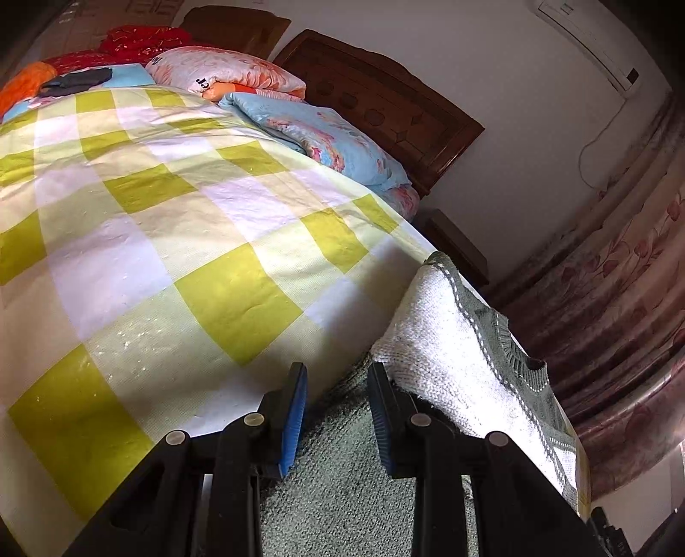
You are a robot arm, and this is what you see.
Question: In this picture, how far from the camera is the quilt at pixel (334, 137) in inches? No need to be exact. Just the number.
Answer: 28

Question: How far apart are the bed cover at pixel (171, 240) and the quilt at pixel (334, 137) in real space, point to point in inches? No need to be exact. Just the number.
Answer: 30

Question: quick q: the bed cover at pixel (171, 240) under 2 inches from the cam? (Y/N)
Answer: N

Question: Distance of the spot at pixel (244, 246) from camera < 10 inches? (Y/N)
Answer: Y

Question: Of the two, the spot at pixel (299, 120) and the spot at pixel (507, 163), which one is farther back?
Answer: spot at pixel (507, 163)

